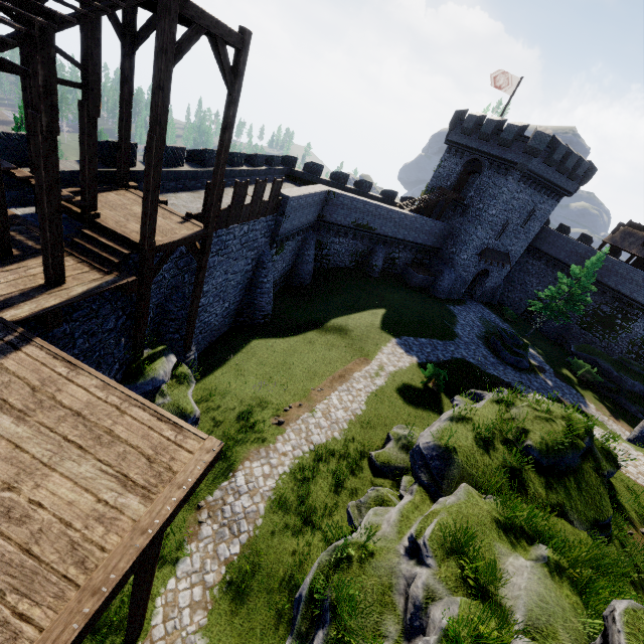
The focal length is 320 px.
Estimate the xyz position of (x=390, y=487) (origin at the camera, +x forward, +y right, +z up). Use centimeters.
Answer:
(1297, 278, -667)

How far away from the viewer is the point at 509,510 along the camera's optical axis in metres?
8.32

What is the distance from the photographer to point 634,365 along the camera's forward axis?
30422 mm

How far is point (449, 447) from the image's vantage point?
984 cm

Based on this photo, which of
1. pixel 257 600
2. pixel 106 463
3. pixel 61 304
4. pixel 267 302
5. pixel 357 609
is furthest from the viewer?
pixel 267 302

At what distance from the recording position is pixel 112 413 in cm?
566

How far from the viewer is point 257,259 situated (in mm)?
20797

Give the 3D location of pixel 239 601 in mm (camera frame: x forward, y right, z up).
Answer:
(8797, -2240, -7629)

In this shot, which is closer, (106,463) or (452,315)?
(106,463)

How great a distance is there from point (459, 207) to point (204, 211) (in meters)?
30.5

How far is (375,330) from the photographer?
80.0 ft

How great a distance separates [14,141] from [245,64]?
282 inches

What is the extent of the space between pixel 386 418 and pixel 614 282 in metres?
34.4

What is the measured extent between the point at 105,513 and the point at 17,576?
95 centimetres

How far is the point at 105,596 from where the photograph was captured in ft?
12.5

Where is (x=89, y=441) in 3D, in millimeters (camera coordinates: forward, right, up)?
(5152, -3727, -1908)

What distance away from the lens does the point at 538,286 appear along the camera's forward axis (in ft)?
134

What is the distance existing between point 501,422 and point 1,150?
17832 millimetres

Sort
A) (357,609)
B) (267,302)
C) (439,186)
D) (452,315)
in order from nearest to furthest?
(357,609) < (267,302) < (452,315) < (439,186)

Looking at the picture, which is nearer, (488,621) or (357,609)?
(488,621)

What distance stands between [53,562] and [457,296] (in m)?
39.4

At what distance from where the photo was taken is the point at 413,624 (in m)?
6.06

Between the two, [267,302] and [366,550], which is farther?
[267,302]
